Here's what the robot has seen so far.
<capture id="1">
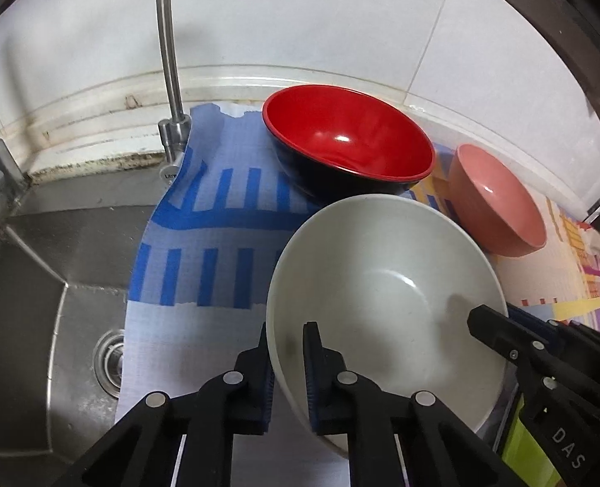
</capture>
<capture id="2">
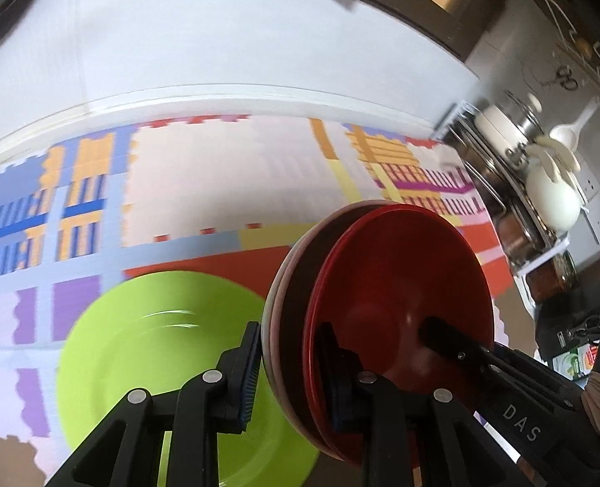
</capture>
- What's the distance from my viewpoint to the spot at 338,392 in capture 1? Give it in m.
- 0.067 m
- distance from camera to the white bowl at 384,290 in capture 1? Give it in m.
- 0.143 m
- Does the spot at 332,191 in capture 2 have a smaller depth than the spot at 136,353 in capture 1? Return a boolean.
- false
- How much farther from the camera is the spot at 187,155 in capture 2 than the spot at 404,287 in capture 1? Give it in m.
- 0.139 m
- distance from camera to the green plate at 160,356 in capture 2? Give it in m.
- 0.164 m
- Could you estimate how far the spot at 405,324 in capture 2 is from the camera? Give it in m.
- 0.151 m
